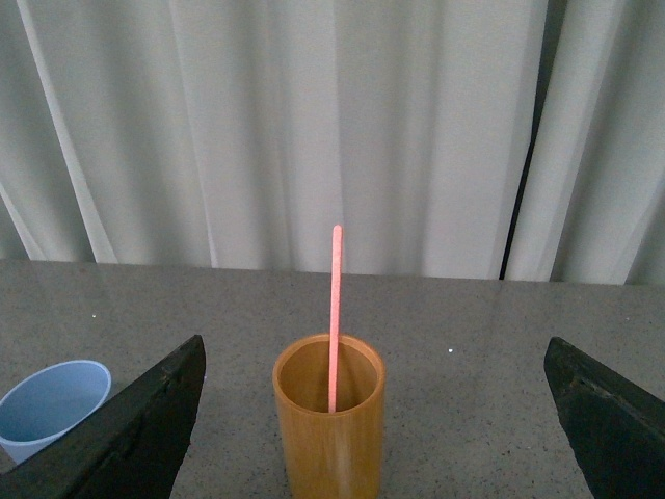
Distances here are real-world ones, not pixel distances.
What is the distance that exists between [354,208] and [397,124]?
0.430 feet

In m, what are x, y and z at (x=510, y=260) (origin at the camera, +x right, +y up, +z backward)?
(0.273, -0.009, -0.634)

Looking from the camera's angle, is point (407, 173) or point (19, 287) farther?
point (19, 287)

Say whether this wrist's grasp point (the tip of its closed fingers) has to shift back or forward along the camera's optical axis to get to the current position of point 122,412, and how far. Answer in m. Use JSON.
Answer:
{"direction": "back", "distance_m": 0.029}

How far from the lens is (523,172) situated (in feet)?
1.900

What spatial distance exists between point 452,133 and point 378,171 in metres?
0.108

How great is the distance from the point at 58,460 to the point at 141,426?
0.043 feet

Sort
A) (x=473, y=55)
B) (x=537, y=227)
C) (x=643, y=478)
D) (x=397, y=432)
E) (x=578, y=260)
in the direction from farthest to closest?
1. (x=578, y=260)
2. (x=537, y=227)
3. (x=473, y=55)
4. (x=397, y=432)
5. (x=643, y=478)

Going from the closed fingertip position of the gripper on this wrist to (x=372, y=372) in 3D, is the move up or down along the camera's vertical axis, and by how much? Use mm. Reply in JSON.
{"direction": "down", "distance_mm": 65}

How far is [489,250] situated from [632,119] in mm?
239

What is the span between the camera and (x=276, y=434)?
15.84 inches

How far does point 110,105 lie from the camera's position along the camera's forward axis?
55.9 cm

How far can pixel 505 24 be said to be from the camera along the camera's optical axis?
1.525 ft

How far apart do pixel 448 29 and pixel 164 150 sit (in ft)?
1.380

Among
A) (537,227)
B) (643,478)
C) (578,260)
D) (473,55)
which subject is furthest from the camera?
(578,260)

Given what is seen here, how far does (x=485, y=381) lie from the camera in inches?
17.95

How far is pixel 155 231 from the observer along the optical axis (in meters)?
0.678

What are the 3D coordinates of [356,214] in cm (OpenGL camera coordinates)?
(3.5, 5.9, -60.9)

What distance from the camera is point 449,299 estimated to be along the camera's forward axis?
590 millimetres

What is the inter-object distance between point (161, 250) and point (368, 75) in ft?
1.442

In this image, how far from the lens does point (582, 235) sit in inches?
24.03

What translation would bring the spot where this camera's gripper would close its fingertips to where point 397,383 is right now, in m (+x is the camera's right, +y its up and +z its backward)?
(0.063, -0.119, -0.356)

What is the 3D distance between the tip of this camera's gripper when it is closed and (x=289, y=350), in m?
0.225

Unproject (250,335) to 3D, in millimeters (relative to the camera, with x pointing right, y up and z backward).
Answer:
(-105, -104, -532)

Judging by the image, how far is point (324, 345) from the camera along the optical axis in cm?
32.7

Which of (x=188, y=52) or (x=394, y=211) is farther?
(x=394, y=211)
